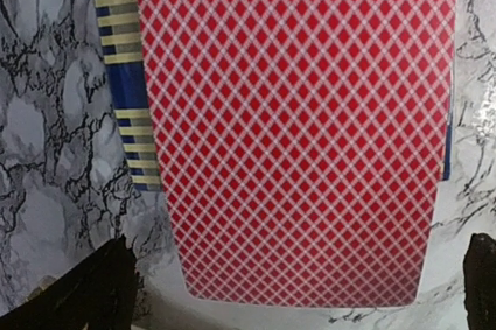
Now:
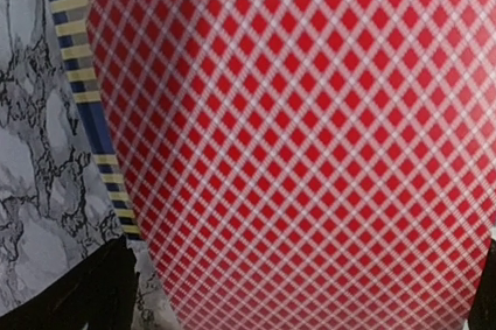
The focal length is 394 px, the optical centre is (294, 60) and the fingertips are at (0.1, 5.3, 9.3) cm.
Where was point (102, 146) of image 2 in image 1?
[124, 101]
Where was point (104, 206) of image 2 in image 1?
[109, 170]
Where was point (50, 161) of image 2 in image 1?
[62, 128]
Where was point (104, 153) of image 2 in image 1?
[125, 108]
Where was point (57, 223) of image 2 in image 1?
[61, 189]
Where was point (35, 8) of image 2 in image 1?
out of view
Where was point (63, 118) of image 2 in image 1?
[80, 87]
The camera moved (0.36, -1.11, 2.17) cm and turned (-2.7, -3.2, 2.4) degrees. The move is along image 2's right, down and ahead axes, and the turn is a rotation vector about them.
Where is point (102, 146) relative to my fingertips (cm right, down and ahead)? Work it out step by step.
Match in image 1: (124, 101)
Lens distortion: large, but it has little effect on this depth
With the camera's turn undone = (124, 101) rotated by (2.7, 3.2, -2.4) degrees = (152, 88)
Parallax in y = 88 - 146 = -58 px
Pixels from centre = 88 - 60 = 28 px
Depth = (focal length * move down - pixels from centre * move ahead) / parallax = (394 * (-1.11) - 28 * 2.17) / (-58) = (-437.34 - 60.76) / (-58) = -498.1 / (-58) = 8.6 cm
Right of the camera ≈ -4.6 cm
Down from the camera ≈ 2.1 cm
Offset = (right, down, depth) - fingertips = (-4.6, 2.1, 8.6) - (0.1, 5.3, 9.3) = (-4.7, -3.2, -0.7) cm
Between the fingers? no
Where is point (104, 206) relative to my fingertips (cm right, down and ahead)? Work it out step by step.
Match in image 1: (109, 170)
Lens distortion: too large to triangulate
Estimated depth ≈ 11.2 cm
Right of the camera ≈ -6.2 cm
Down from the camera ≈ 4.8 cm
Offset = (right, down, depth) - fingertips = (-6.2, 4.8, 11.2) - (0.1, 5.3, 9.3) = (-6.3, -0.5, 1.9) cm
Between the fingers? no
